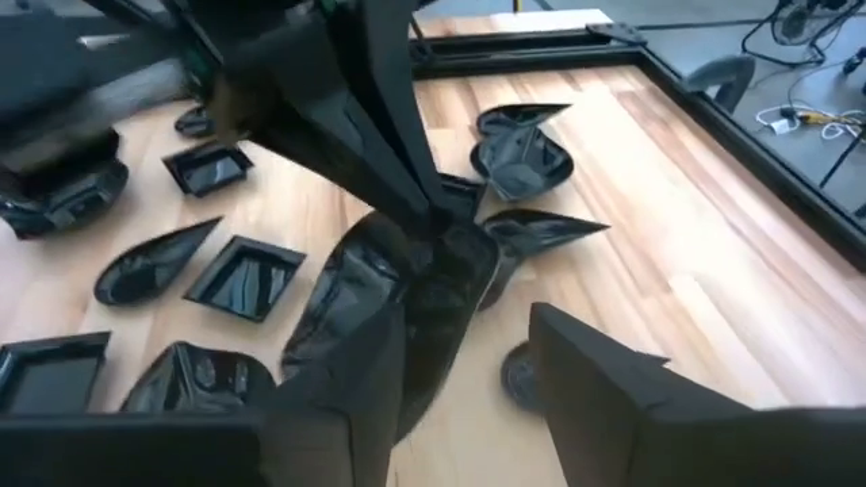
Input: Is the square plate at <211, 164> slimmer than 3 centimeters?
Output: No.
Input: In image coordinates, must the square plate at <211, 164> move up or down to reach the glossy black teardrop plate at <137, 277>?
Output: down
